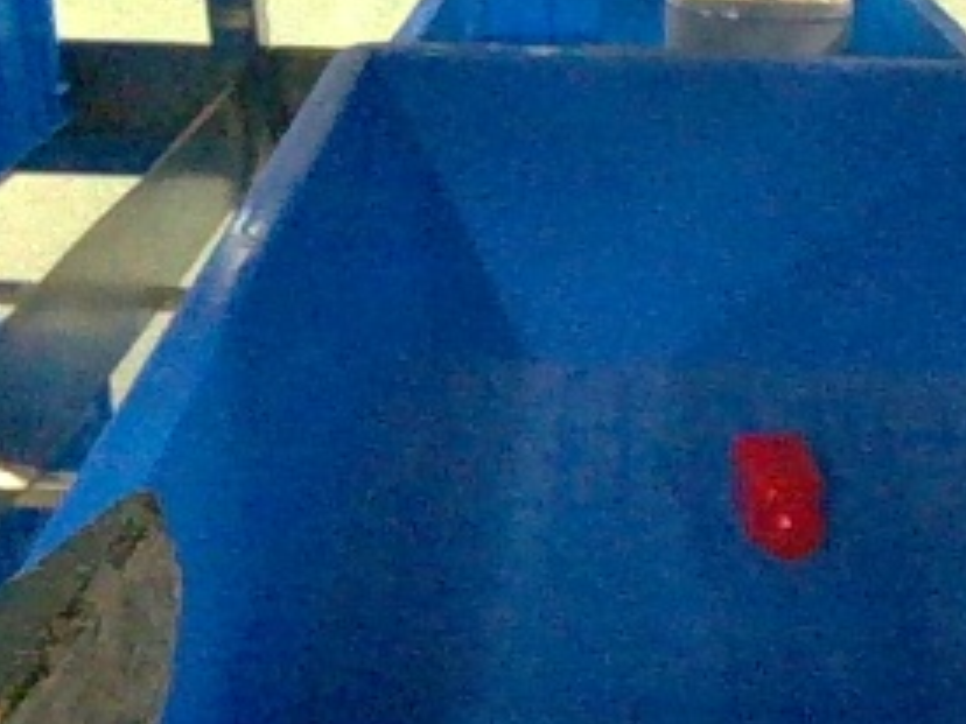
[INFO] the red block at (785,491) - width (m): 0.038
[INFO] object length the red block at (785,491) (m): 0.057
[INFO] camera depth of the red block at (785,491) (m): 0.593
